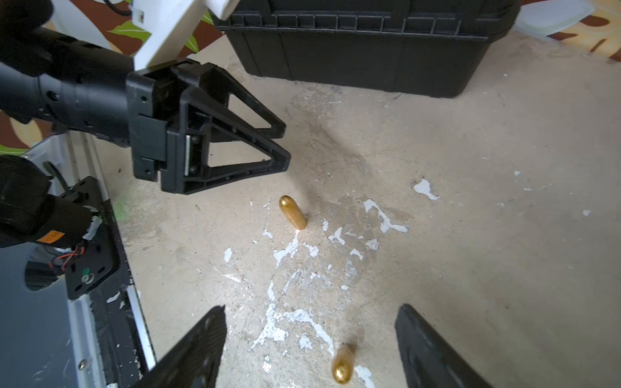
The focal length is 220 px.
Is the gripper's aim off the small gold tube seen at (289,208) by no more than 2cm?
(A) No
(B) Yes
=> A
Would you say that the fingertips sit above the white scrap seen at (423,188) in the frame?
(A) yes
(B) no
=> B
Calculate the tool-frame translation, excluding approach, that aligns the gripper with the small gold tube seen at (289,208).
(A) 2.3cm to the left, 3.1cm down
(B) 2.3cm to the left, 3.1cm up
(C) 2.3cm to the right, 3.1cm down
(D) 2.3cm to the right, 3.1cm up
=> A
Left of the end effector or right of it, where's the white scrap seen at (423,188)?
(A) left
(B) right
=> B
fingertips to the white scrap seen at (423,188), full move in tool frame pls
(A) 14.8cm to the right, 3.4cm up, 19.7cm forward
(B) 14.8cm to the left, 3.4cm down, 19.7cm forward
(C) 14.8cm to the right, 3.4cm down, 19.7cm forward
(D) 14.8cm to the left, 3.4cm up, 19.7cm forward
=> C
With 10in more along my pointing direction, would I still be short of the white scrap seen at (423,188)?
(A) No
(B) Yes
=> A
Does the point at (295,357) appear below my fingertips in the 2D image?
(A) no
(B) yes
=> B
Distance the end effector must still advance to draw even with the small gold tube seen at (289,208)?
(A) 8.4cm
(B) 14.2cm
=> B
